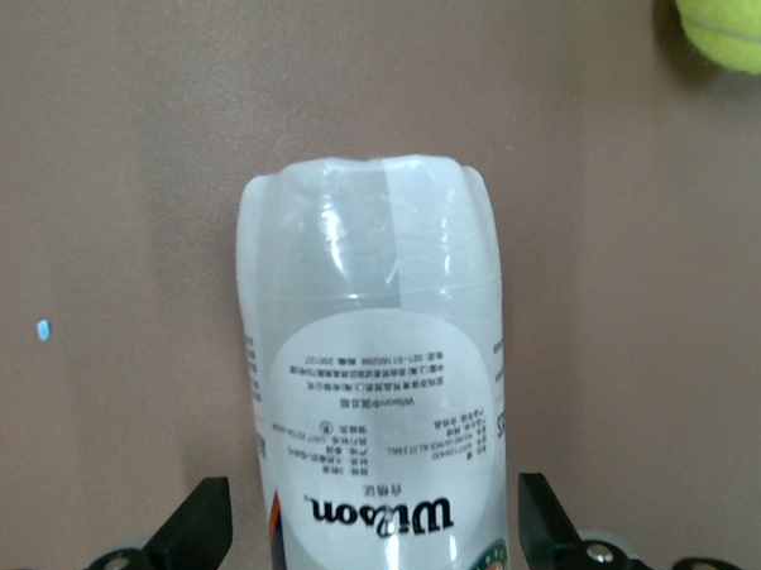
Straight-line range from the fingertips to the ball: 7.2in.
